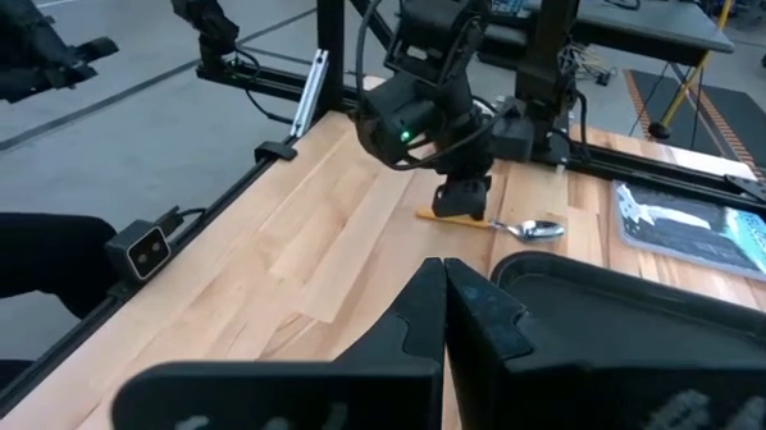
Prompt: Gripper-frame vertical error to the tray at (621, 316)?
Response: down 0.234 meters

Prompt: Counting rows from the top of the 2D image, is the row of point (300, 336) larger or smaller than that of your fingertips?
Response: larger

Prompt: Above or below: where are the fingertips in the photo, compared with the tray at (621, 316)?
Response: above

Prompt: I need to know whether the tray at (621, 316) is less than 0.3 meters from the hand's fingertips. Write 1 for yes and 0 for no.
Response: 0

